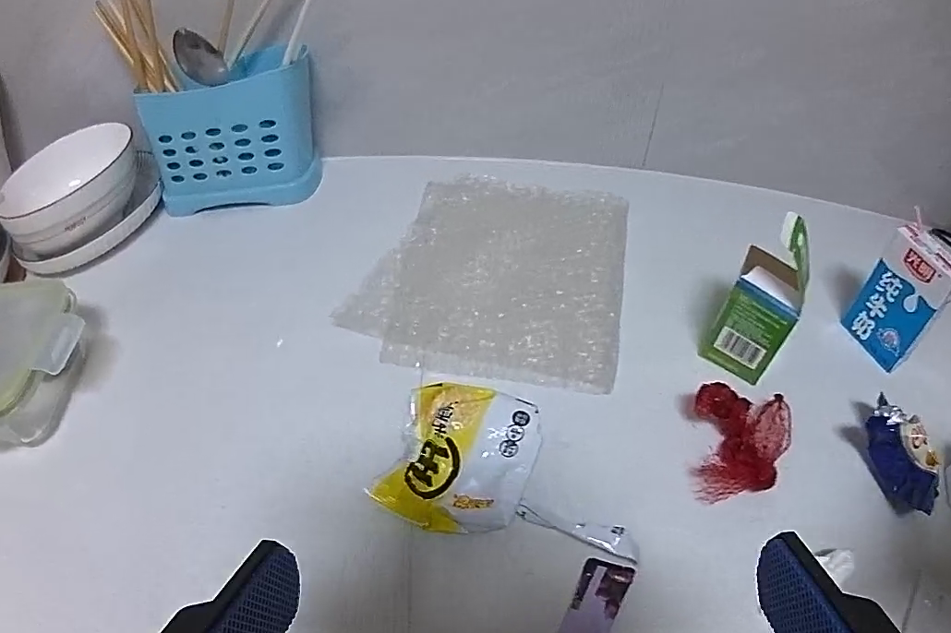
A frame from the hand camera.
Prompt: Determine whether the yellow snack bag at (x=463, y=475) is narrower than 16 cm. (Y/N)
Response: Y.

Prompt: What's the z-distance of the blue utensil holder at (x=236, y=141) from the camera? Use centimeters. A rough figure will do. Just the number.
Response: 40

